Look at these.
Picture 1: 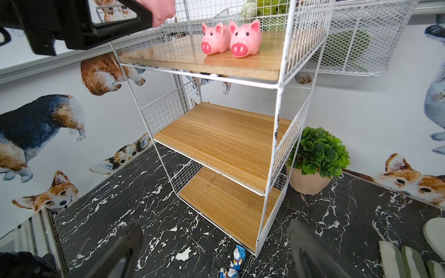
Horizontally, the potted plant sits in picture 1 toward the right.
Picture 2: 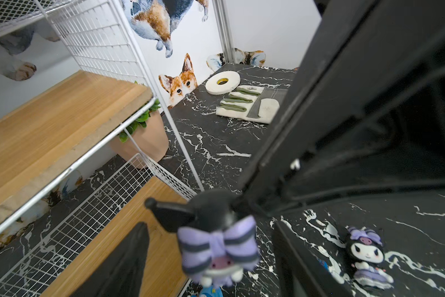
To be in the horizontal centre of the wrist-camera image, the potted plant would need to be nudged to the right.
